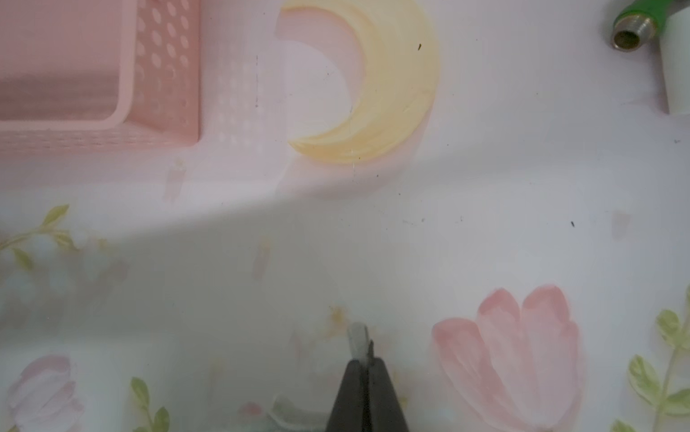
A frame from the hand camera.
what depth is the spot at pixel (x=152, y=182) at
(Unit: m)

0.278m.

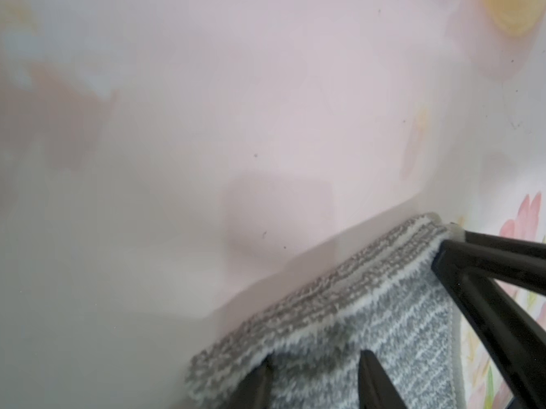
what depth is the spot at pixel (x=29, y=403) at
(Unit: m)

0.071m.

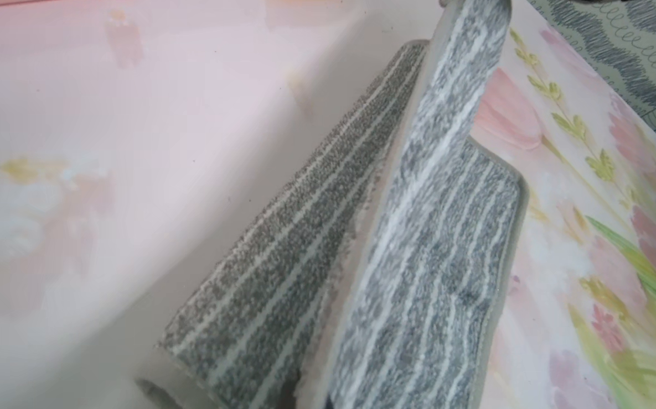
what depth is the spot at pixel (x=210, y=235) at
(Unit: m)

0.160m.

